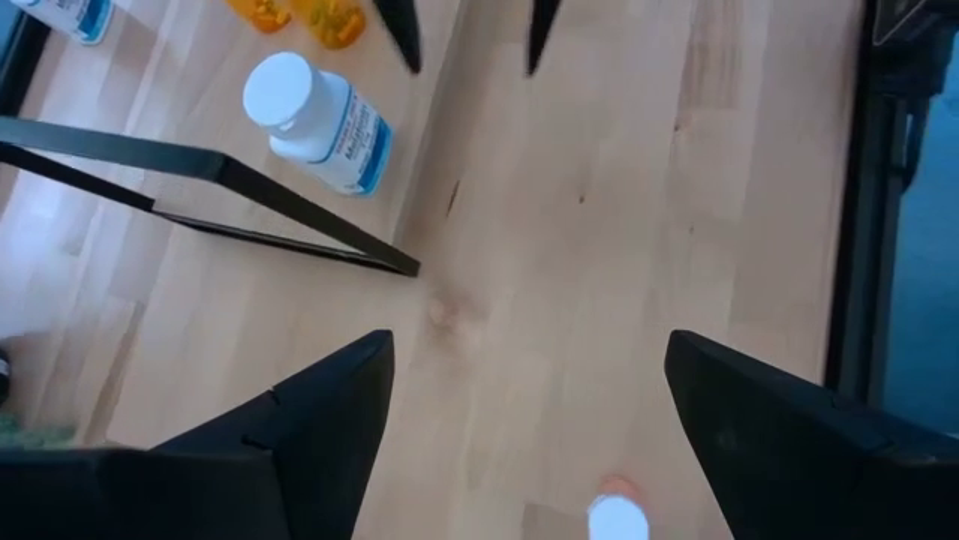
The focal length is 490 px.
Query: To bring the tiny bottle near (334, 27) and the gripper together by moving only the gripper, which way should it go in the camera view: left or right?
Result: Left.
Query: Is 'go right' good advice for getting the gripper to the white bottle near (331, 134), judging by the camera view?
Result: No.
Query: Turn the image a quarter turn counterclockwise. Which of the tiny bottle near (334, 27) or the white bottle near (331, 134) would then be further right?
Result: The white bottle.
